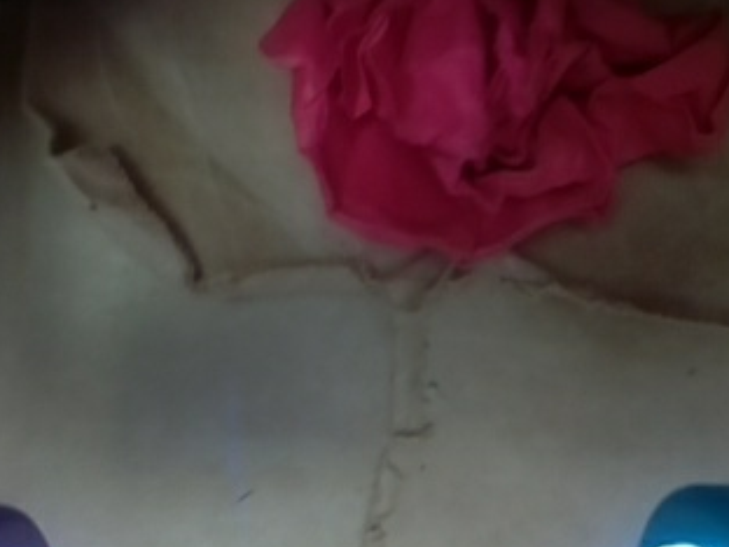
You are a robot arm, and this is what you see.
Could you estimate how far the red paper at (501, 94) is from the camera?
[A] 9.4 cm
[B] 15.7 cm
A
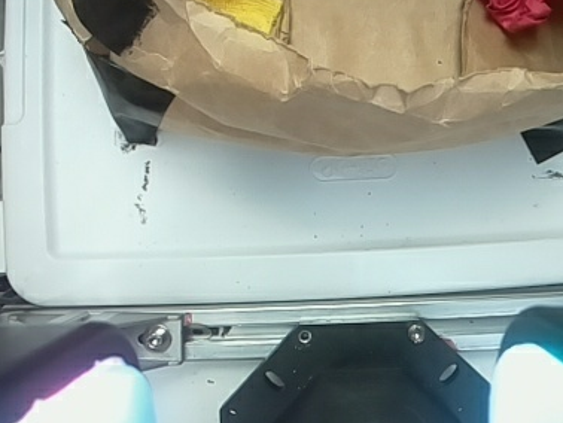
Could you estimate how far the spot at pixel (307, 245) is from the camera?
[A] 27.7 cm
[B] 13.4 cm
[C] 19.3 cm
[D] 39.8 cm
A
